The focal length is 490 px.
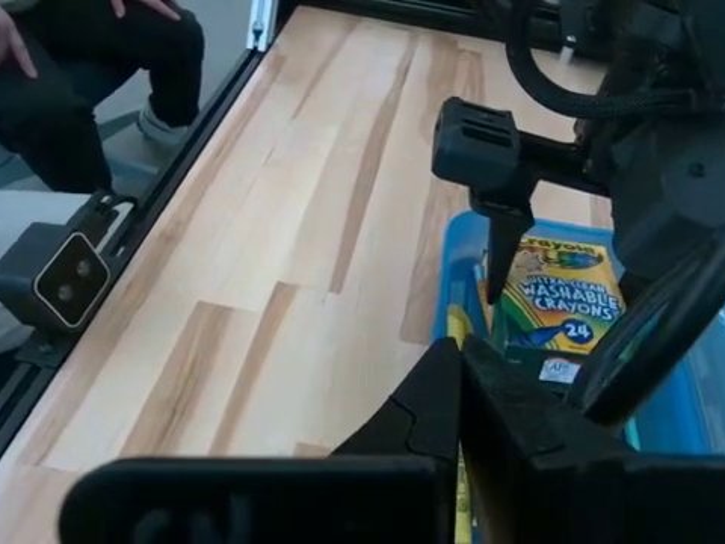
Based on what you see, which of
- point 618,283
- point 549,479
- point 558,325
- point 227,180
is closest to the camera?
point 549,479

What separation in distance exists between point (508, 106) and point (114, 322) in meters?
0.386

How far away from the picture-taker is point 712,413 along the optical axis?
0.281m

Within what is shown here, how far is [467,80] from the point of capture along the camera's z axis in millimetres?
491

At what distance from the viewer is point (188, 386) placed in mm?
289

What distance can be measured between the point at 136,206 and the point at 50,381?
0.135m

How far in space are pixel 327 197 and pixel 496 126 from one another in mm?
200

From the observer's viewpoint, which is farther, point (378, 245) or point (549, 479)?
point (378, 245)

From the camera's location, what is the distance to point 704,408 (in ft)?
0.920

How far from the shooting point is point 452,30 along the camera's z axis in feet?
1.793

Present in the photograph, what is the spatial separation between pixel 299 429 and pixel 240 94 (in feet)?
1.051

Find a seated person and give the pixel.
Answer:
[59, 91]

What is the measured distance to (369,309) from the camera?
0.324 m

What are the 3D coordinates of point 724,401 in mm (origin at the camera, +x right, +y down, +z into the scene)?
(231, 83, 286)

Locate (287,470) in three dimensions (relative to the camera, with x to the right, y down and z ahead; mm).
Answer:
(-5, 14, 35)

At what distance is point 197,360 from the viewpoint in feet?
0.982

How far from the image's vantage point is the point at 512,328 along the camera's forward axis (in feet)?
0.781

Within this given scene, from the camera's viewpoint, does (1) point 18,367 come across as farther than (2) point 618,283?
Yes
